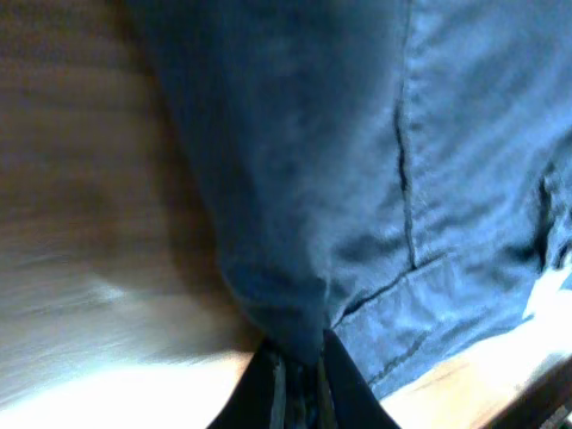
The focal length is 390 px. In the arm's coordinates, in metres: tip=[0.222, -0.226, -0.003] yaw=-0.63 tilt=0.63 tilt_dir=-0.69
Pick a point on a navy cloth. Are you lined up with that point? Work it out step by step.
Navy cloth: pixel (395, 155)
Where the gripper would land if it went straight down: (272, 326)
Error right in the image ≈ 0.040 m
Error up in the image ≈ 0.040 m
Image right, in the arm's axes = (cos(yaw), sin(yaw)) = (cos(-0.63), sin(-0.63)) = (0.808, -0.589)
Image up, in the arm's axes = (-sin(yaw), cos(yaw)) = (0.589, 0.808)
Move = error right × image right + error up × image up = 0.040 × (0.808, -0.589) + 0.040 × (0.589, 0.808) = (0.056, 0.009) m
Target = tip + move = (0.222, -0.226) + (0.056, 0.009) = (0.278, -0.217) m
Distance to move = √(0.056² + 0.009²) = 0.057 m
Lined up (within 0.02 m)? 0.057 ≥ 0.02, so no
